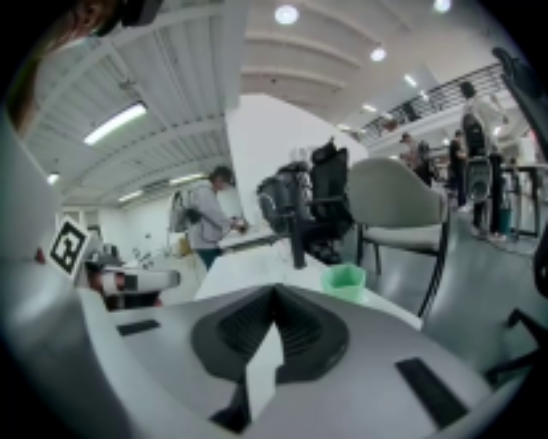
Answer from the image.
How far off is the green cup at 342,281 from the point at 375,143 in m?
About 6.63m

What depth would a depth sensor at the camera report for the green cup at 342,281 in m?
About 0.20m

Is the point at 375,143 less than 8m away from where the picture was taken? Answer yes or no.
Yes

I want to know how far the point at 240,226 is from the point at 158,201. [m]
About 5.08m

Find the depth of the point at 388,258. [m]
About 1.00m

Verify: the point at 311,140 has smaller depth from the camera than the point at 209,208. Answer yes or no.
No

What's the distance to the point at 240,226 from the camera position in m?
About 1.27m

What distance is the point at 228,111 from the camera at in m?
About 1.61m

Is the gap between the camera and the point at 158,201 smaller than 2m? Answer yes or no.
No

